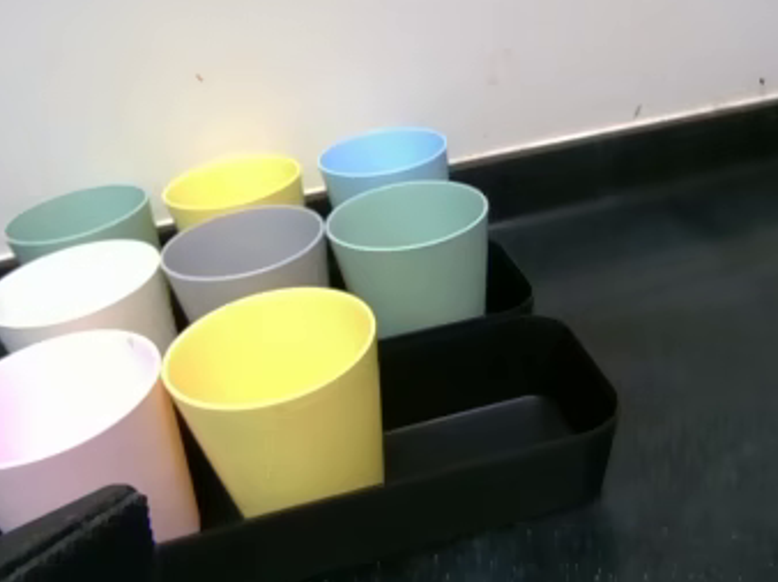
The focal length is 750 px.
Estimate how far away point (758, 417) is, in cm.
33.0
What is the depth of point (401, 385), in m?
0.336
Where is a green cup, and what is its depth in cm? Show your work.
Position in the image: (65, 215)
Edges: (4, 229), (151, 214)
Apparent span = √((151 − 4)² + (229 − 214)²) = 148 px
Actual span ≈ 7.8 cm
Depth = focal length × actual span / apparent span = 750 × 7.8 / 148 = 39.5 cm
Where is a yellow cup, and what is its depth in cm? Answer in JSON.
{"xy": [270, 376], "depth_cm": 29.5}
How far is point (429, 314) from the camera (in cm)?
34.6
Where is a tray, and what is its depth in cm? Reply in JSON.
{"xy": [496, 387], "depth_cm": 34.8}
